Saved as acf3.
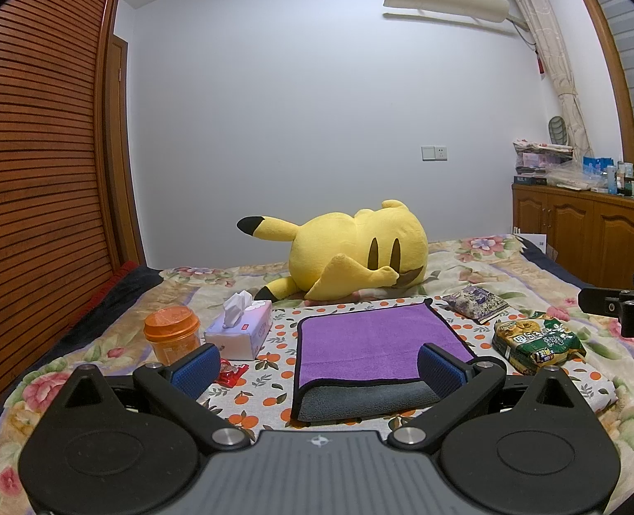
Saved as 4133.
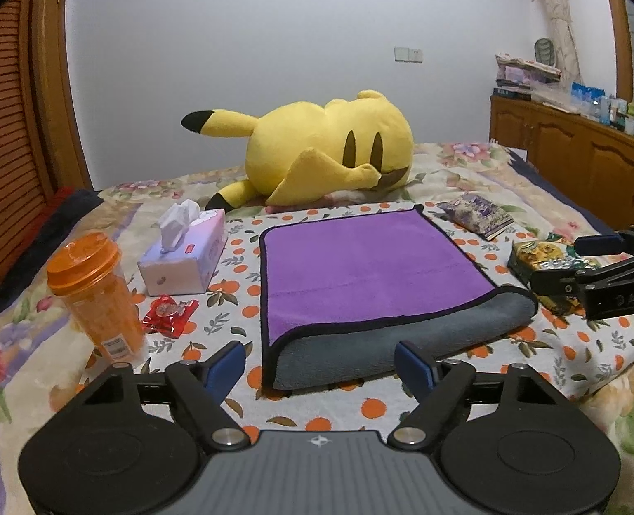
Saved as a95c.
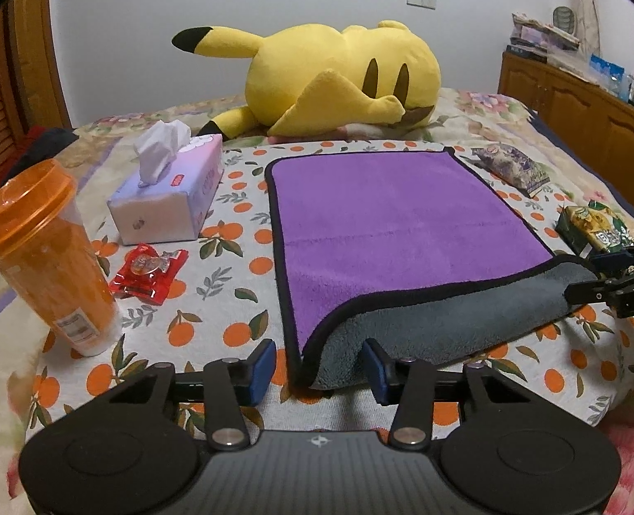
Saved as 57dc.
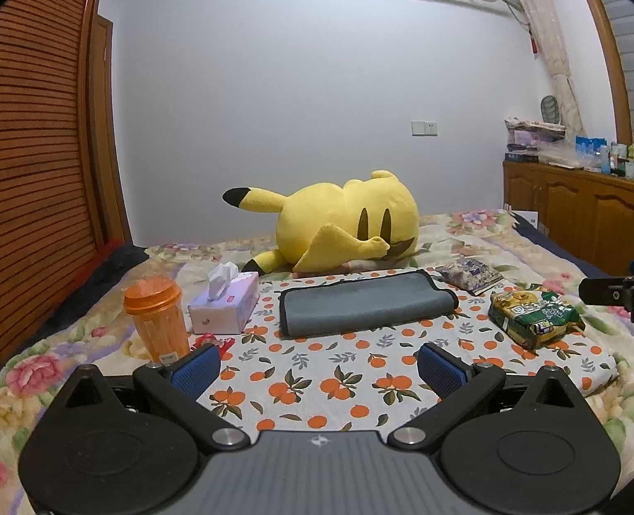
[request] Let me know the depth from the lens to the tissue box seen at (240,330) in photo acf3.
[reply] 508 mm
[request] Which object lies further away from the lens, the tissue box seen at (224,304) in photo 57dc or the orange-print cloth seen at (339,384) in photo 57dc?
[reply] the tissue box
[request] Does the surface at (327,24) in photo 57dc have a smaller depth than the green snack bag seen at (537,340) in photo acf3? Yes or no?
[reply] no
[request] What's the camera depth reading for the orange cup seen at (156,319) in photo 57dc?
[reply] 340 mm
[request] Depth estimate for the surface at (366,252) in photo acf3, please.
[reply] 798 mm
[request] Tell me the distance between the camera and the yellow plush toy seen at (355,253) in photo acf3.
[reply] 790 mm
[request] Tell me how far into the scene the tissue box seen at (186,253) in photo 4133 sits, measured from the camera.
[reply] 363 mm
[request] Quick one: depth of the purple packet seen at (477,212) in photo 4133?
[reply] 485 mm
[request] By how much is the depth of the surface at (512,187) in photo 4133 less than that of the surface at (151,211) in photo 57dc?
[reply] 1090 mm
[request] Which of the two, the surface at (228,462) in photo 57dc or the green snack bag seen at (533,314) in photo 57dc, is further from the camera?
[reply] the green snack bag seen at (533,314) in photo 57dc
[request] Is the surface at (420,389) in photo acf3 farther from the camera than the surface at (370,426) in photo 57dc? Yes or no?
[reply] yes
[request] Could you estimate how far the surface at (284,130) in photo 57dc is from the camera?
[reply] 1703 mm
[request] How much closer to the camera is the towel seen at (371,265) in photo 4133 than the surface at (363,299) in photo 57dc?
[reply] 139 mm
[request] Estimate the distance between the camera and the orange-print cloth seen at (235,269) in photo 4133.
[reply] 428 mm
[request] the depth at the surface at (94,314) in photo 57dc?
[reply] 557 mm
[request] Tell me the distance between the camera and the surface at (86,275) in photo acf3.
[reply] 725 mm
